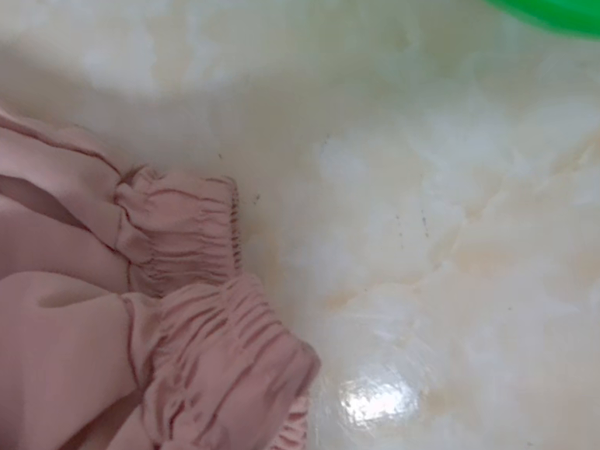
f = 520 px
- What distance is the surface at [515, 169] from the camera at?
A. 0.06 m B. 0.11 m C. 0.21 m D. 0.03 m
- C. 0.21 m
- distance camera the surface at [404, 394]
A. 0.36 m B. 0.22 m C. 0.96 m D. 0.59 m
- B. 0.22 m
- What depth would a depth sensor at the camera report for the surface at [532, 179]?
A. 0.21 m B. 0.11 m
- A. 0.21 m
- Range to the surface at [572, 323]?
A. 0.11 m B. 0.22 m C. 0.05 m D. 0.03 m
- B. 0.22 m
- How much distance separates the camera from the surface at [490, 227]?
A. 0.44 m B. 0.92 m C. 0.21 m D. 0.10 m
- C. 0.21 m
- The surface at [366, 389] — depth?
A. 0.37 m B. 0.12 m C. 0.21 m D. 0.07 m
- C. 0.21 m
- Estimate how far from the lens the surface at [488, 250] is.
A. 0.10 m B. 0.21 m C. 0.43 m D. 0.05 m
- B. 0.21 m
